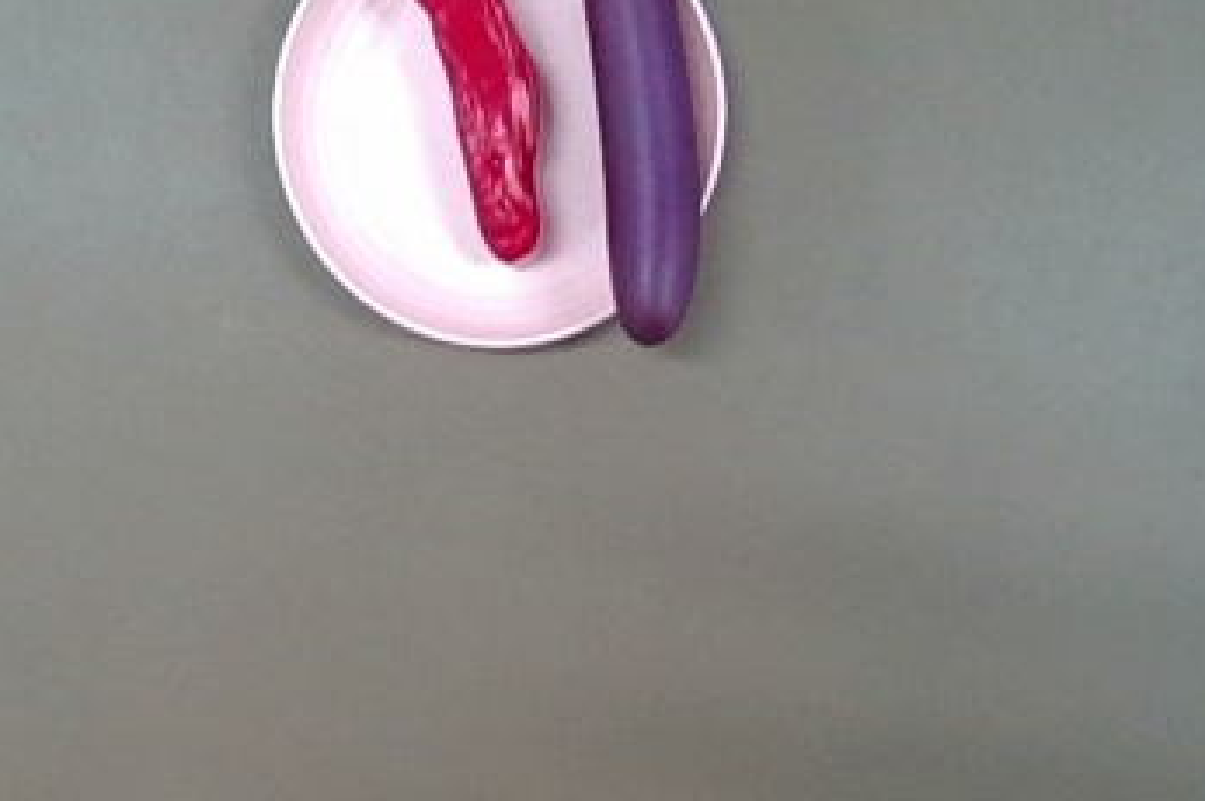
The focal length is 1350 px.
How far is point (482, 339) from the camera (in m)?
0.610
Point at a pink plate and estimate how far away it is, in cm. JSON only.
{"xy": [360, 95], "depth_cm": 60.6}
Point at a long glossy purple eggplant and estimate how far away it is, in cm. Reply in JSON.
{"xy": [646, 130], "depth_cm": 55.5}
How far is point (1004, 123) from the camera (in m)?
0.614
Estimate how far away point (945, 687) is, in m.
0.665
